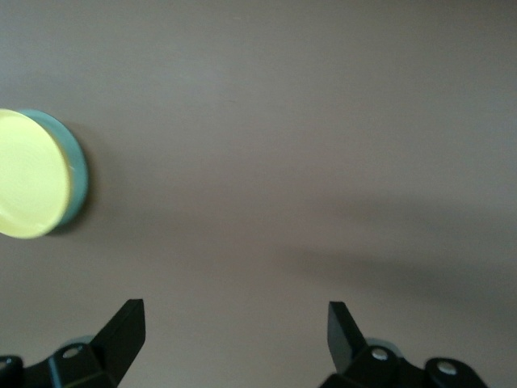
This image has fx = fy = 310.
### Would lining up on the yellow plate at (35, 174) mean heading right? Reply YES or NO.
NO.

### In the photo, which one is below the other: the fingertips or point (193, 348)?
Point (193, 348).

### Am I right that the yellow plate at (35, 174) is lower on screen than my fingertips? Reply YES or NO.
NO.

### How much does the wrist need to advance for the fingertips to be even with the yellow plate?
30.3 centimeters.

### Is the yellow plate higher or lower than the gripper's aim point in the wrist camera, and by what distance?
Up: 5.6 centimeters.

